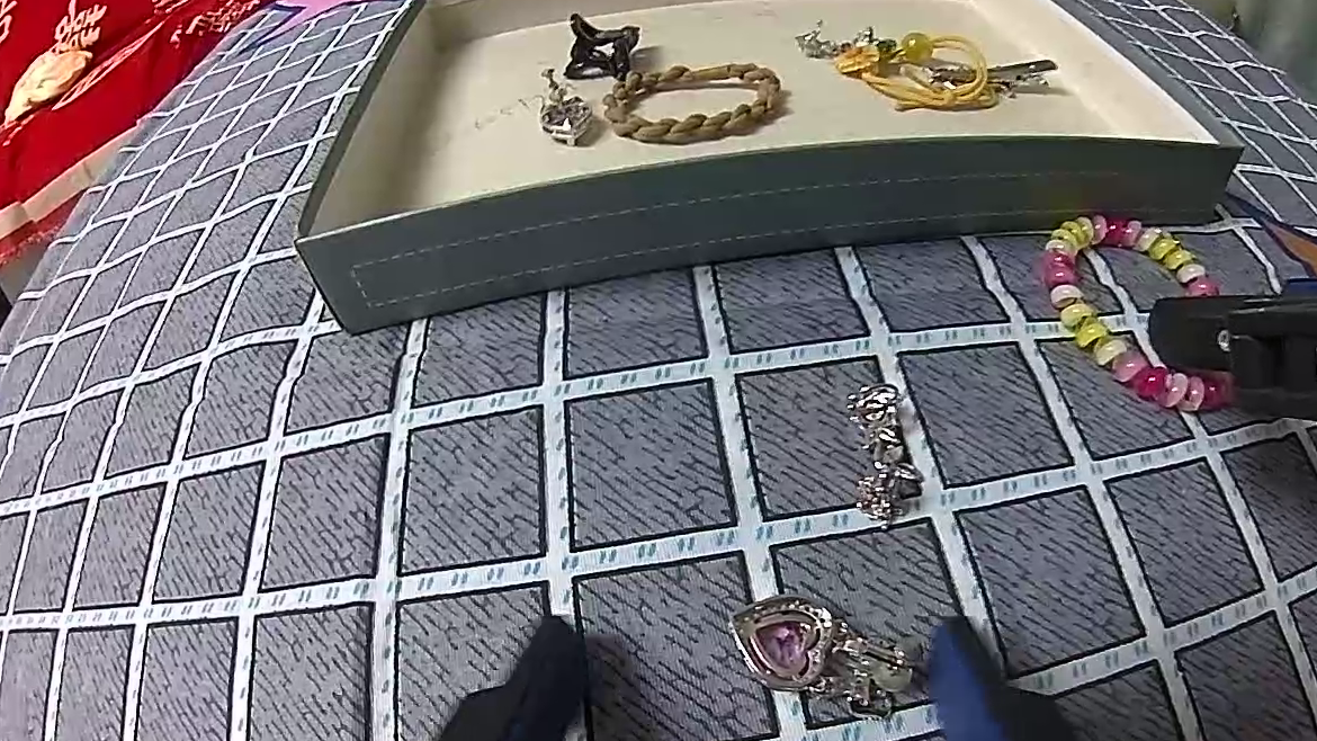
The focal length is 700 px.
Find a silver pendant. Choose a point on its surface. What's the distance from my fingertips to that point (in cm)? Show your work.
Where the fingertips would meet: pixel (755, 631), depth ≈ 13.1 cm
Silver pendant: pixel (795, 642), depth ≈ 12.4 cm
Forward = object depth − fingertip depth = 12.4 − 13.1 = -0.7 cm
Right of the fingertips ≈ 0.7 cm
Down from the fingertips ≈ 0.0 cm
Total distance = √(forward² + right² + down²) = √((-0.7)² + 0.7² + 0.0²) = 1.0 cm
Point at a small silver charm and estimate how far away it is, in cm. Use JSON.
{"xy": [564, 118], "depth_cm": 21.3}
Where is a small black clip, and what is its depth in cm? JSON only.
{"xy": [601, 52], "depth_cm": 23.4}
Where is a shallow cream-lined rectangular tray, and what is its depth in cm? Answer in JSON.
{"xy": [552, 215], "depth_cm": 15.5}
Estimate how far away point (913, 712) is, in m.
0.119
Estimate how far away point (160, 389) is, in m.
0.160
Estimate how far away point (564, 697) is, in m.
0.102
